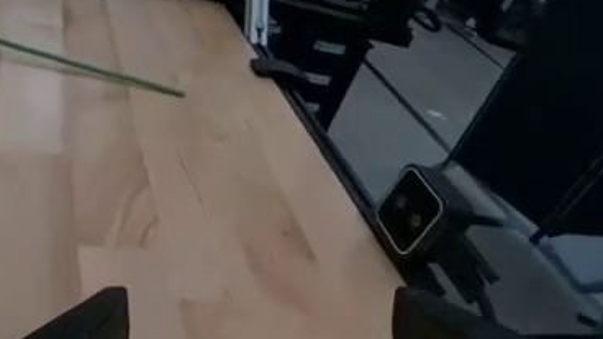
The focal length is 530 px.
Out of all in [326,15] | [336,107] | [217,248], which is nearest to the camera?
[217,248]

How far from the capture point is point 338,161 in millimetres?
431

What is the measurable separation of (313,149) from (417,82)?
10.230 ft

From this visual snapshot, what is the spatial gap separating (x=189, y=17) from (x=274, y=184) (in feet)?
0.954

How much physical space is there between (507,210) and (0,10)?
2.239 m

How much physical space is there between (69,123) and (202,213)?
11.1cm

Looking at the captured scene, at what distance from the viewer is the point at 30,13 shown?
444 millimetres

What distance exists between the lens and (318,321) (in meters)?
0.277

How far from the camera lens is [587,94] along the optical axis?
82.93 inches

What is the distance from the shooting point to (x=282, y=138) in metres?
0.431

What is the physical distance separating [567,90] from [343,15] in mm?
1716

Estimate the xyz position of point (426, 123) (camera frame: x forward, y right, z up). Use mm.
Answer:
(2943, 638, 231)

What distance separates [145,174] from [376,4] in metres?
0.526

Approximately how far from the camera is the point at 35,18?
43.9 centimetres

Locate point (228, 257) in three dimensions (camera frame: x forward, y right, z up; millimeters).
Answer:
(290, -41, -49)

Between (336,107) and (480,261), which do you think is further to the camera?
(336,107)

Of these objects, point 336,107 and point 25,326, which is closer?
point 25,326

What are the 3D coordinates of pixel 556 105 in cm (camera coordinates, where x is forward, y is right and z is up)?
(220.5, 94.9, 23.3)

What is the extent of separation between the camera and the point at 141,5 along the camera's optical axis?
1.821 feet

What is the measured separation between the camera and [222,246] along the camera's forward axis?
295 millimetres

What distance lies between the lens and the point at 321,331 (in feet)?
0.893

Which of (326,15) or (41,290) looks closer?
(41,290)

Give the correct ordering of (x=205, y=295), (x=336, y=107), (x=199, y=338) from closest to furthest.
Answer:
1. (x=199, y=338)
2. (x=205, y=295)
3. (x=336, y=107)
